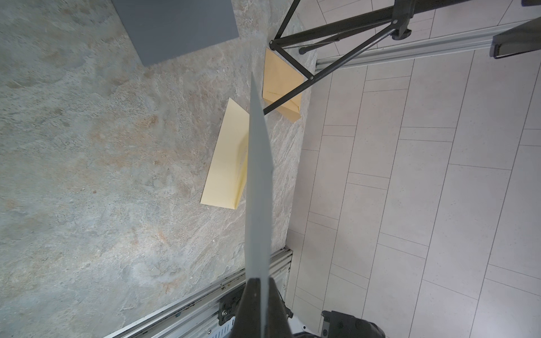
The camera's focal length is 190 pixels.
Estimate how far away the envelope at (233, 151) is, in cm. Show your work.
Actual span: about 21.8 cm
Endpoints: (219, 206), (245, 110)
Span in pixels = sqrt((245 - 219)^2 + (206 - 110)^2) = 99 px
Distance = focal length * actual span / span in pixels = 190 * 21.8 / 99 = 41.8 cm
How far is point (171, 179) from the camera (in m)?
0.329
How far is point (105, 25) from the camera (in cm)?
22.8
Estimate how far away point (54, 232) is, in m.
0.223
